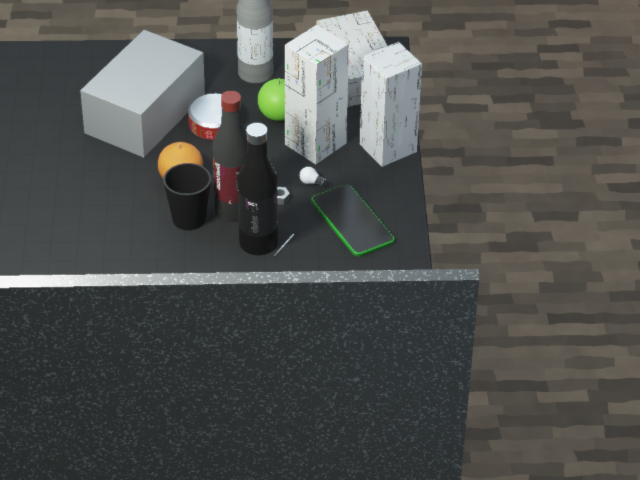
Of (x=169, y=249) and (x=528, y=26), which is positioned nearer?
(x=169, y=249)

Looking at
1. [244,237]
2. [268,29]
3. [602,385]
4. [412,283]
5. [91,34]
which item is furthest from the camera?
[91,34]

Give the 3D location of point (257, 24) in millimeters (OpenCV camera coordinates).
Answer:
(-103, -356, 3329)

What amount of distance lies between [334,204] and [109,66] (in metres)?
0.445

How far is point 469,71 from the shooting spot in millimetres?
4675

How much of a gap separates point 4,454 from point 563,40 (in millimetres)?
2387

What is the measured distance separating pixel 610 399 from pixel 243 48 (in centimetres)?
110.5

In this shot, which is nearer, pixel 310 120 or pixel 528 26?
pixel 310 120

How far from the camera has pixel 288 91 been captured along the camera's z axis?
3217 mm

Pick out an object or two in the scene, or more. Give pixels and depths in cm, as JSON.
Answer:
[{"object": "box", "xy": [316, 93], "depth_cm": 316.5}, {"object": "bulb", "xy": [311, 177], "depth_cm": 321.6}]

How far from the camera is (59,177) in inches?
127.59

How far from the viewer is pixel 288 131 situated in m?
3.276

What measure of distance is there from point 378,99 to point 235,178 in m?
0.269

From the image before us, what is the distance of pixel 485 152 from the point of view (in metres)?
4.472

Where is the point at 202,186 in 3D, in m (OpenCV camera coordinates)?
(-0.184, -0.084, 3.152)

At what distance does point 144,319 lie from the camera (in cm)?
256.0

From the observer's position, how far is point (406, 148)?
3.273 m

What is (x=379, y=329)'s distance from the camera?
2.586 m
